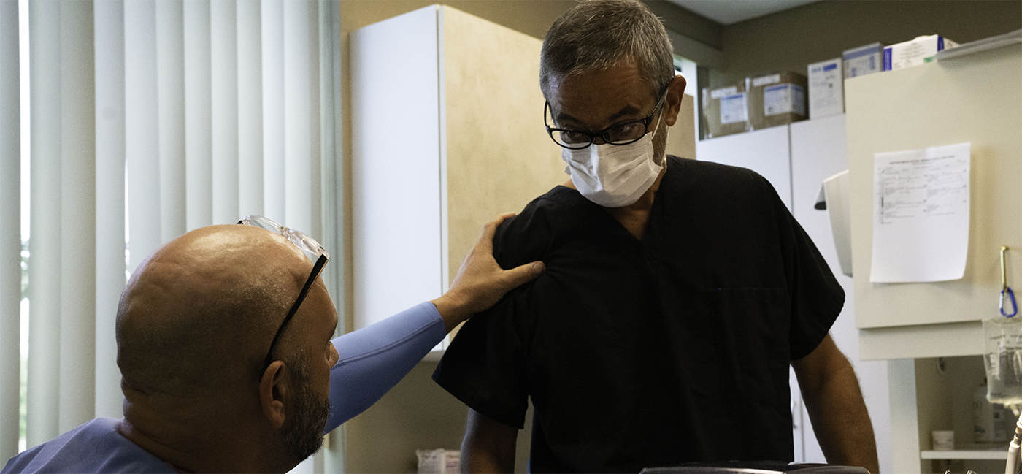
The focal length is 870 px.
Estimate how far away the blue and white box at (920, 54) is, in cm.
220.1
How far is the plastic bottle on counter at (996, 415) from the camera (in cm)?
233.6
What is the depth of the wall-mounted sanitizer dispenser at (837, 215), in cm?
244.9
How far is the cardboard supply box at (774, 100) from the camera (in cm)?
417.2
